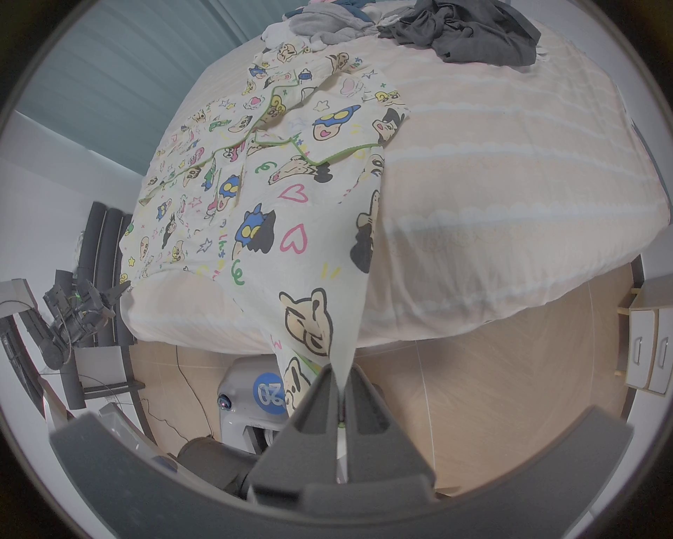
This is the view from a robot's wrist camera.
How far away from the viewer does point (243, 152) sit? about 20.5 centimetres
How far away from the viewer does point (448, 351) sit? about 46.4 centimetres
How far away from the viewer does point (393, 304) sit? about 15.2 centimetres
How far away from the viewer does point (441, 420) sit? about 42.2 centimetres
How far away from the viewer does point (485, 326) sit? about 44.3 centimetres
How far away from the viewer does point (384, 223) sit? about 15.2 centimetres
